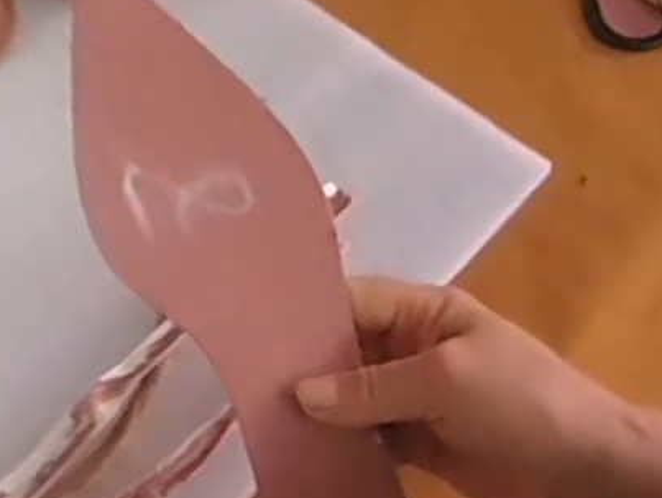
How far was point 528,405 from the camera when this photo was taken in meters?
0.351

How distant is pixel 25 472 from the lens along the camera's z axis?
469mm

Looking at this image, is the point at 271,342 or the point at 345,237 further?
the point at 345,237

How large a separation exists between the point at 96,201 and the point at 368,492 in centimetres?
13.6

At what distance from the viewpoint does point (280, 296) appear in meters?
0.377

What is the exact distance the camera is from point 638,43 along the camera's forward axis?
1.867ft

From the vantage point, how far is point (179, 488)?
0.461m

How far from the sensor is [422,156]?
53.6cm

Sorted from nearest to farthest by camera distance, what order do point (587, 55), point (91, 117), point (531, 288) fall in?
point (91, 117)
point (531, 288)
point (587, 55)

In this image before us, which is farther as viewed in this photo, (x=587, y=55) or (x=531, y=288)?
(x=587, y=55)

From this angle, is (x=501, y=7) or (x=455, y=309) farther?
(x=501, y=7)

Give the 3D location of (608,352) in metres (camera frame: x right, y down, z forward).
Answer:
(0.141, 0.053, 0.532)

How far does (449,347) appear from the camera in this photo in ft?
1.174

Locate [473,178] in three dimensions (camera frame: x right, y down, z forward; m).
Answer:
(0.071, -0.035, 0.529)

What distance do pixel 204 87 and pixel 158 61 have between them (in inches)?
0.68

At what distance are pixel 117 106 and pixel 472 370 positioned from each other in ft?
0.486

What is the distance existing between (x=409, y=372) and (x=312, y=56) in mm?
257

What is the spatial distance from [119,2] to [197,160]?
58 millimetres

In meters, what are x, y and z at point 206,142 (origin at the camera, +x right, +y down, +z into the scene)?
(-0.043, -0.037, 0.375)

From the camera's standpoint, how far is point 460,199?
523mm

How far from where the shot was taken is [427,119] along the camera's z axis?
547 mm

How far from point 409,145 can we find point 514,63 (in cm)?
7.6

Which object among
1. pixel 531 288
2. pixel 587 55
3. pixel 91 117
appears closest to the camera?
pixel 91 117
